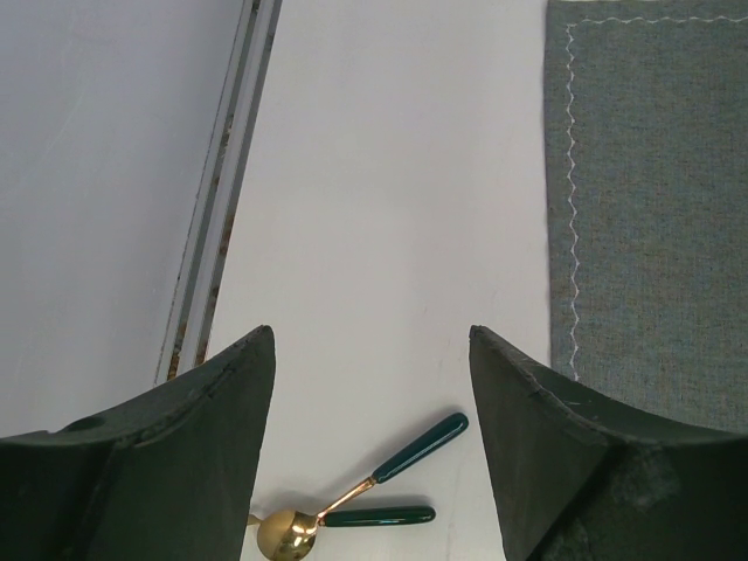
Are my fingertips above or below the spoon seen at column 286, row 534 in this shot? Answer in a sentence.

In the shot, the fingertips are above the spoon seen at column 286, row 534.

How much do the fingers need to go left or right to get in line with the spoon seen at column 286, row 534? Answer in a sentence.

To line the gripper up with the spoon seen at column 286, row 534, it needs to move 68 mm to the left.

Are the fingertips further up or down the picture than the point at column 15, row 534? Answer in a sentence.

In the picture, the fingertips appear further up.

